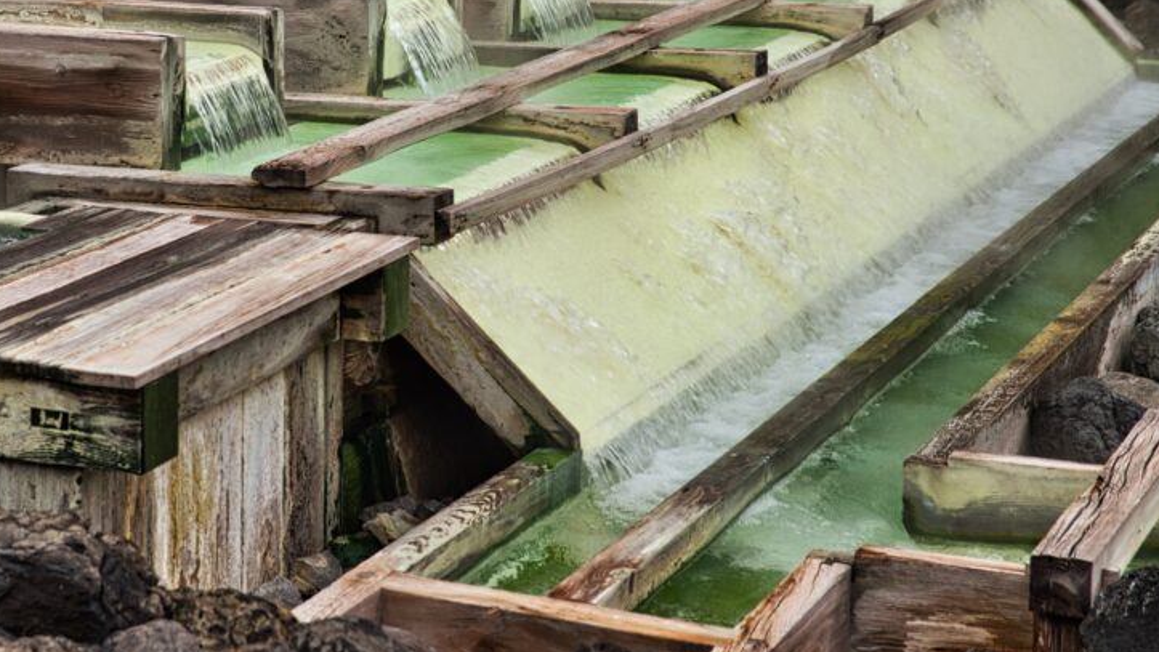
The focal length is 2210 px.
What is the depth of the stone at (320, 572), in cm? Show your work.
Edge pixels: (296, 584), (341, 564)
Physical size ≈ 12.0 cm
Size in pixels = √((341 − 296)² + (584 − 564)²) = 49 px
Depth = focal length × physical size ÷ size in pixels = 2210 × 12.0 ÷ 49 = 541.2 cm
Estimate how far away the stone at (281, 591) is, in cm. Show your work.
Edge pixels: (263, 582), (302, 602)
Physical size ≈ 10.2 cm
Size in pixels = √((302 − 263)² + (602 − 582)²) = 44 px
Depth = focal length × physical size ÷ size in pixels = 2210 × 10.2 ÷ 44 = 512.3 cm
